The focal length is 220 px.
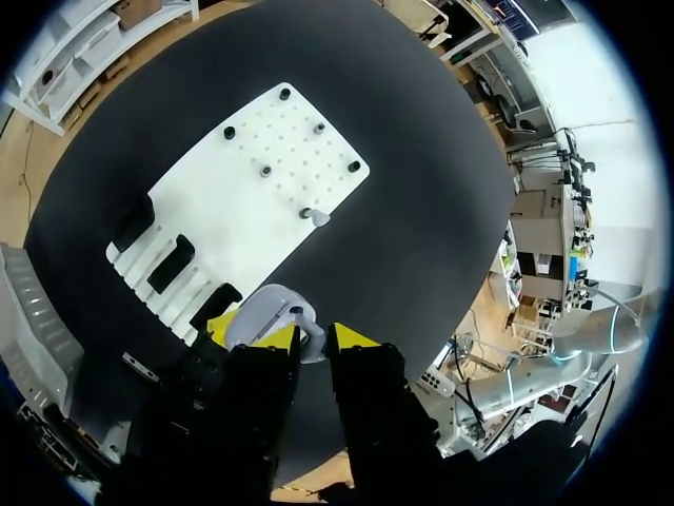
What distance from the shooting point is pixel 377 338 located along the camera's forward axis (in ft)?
0.928

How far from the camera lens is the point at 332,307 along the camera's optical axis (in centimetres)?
25.7

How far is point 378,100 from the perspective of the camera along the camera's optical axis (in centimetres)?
26.1

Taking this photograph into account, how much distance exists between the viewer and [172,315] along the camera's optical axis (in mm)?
191

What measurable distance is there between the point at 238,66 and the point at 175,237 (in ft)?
0.724

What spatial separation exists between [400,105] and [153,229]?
1.194 ft

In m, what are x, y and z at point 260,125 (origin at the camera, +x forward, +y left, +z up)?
(0.211, 0.068, 0.131)

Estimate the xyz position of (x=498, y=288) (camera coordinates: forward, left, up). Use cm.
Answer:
(135.1, -140.2, -33.9)

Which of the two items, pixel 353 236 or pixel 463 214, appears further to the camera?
pixel 463 214

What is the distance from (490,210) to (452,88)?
273mm

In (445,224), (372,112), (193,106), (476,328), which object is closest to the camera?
(193,106)

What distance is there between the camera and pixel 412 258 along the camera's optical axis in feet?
0.957

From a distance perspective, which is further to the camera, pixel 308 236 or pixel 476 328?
pixel 476 328

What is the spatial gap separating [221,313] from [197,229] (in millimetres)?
87

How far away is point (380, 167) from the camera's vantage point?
266mm

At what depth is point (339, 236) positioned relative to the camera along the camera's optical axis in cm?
25.4

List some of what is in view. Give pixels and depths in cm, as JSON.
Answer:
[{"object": "case", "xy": [260, 314], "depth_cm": 11.2}]

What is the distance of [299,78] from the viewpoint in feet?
0.732
